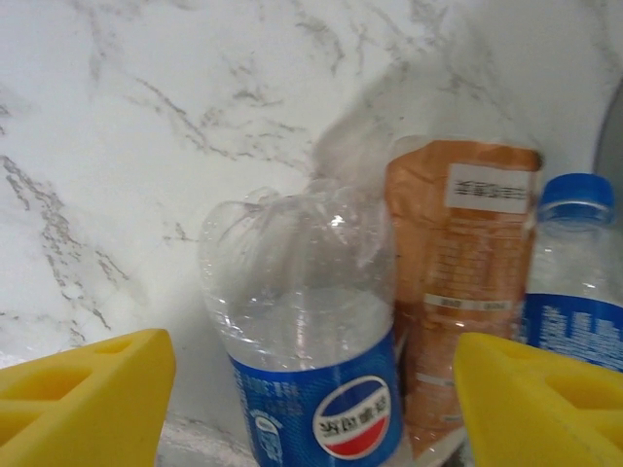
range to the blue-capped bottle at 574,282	155 mm.
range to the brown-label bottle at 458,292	126 mm.
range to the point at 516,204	122 mm.
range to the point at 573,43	213 mm.
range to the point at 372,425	115 mm.
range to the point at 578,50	214 mm.
